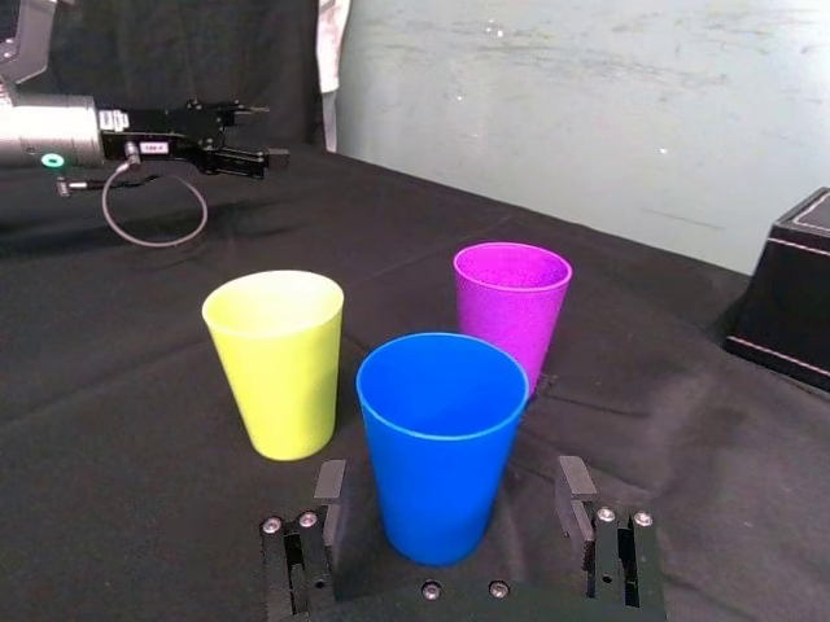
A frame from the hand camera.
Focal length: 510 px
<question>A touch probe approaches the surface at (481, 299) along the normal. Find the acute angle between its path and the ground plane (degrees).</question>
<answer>6°</answer>
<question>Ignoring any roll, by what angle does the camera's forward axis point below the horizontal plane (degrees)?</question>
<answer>30°</answer>
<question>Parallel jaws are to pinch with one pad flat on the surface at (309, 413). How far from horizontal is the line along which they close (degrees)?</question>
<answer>9°</answer>
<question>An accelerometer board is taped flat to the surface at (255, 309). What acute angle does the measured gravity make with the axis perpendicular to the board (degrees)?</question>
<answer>80°</answer>
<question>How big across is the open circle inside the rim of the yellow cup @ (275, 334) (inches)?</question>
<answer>2.3 inches</answer>
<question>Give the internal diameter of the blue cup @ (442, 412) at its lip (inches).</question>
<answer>2.5 inches</answer>
